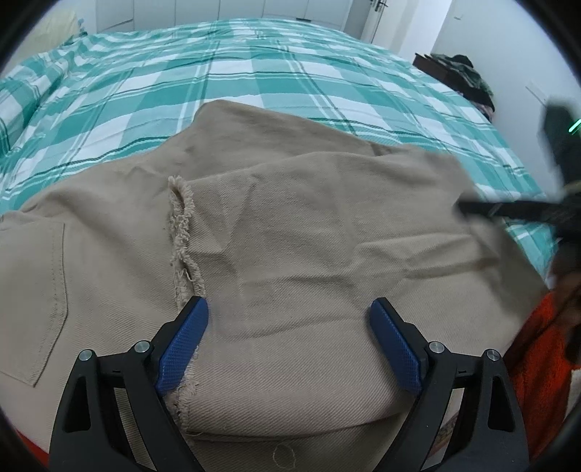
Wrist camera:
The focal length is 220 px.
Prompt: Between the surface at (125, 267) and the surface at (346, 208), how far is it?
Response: Estimated: 14cm.

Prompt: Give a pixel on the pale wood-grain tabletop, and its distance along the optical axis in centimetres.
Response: I can't tell, because I don't see any pale wood-grain tabletop.

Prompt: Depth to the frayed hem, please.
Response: Around 11cm.

